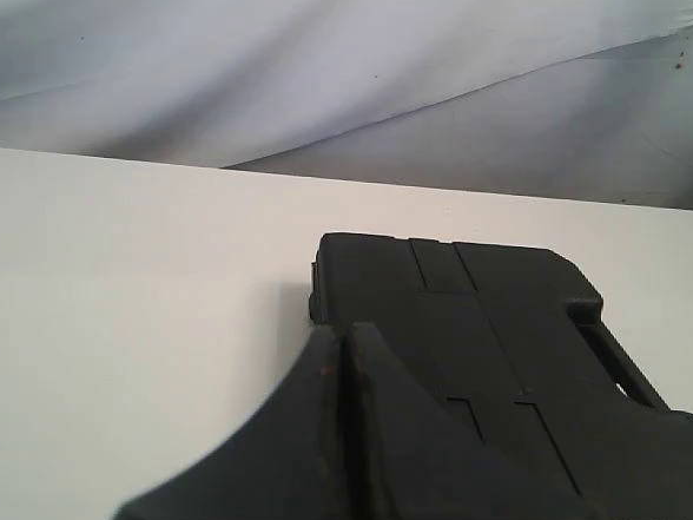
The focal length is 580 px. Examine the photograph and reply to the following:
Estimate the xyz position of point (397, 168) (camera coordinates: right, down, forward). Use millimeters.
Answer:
(89, -159, 996)

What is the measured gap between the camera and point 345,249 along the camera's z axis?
41.9 centimetres

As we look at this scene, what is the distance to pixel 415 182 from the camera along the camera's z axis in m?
1.018

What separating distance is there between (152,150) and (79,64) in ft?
0.515

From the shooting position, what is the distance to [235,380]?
15.42 inches

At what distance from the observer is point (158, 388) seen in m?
0.376

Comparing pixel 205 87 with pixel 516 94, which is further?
pixel 516 94

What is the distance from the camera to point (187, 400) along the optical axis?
0.371 metres

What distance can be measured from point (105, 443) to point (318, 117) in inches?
26.55

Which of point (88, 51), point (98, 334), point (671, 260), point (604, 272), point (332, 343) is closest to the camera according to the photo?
point (332, 343)

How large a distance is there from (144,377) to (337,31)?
0.633 metres

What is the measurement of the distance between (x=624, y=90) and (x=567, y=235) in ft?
1.545

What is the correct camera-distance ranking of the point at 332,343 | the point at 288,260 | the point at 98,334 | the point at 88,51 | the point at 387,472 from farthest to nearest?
1. the point at 88,51
2. the point at 288,260
3. the point at 98,334
4. the point at 332,343
5. the point at 387,472

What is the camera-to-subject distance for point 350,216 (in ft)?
2.040

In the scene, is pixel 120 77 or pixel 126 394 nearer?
pixel 126 394

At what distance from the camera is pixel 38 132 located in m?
0.861

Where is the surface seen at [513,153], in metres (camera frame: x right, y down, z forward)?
(0.291, -0.186, 1.016)

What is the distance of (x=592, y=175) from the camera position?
106.1 cm

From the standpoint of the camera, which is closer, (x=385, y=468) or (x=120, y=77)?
(x=385, y=468)

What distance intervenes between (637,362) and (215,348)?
32.8 cm

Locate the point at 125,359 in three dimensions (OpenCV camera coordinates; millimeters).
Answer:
(-149, 67, 394)

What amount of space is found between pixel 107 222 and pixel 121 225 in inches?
0.59

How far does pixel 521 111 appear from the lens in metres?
0.974
